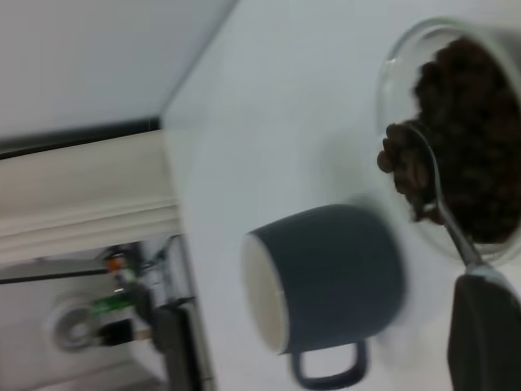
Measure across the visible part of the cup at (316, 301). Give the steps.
Actual span ≈ 10.6 cm
Edge pixels: (254, 320), (402, 276)
Span in the image = √((402 - 254)² + (320 - 276)²) = 154 px
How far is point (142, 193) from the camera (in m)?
0.979
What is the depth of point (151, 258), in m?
1.742
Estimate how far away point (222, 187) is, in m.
0.750
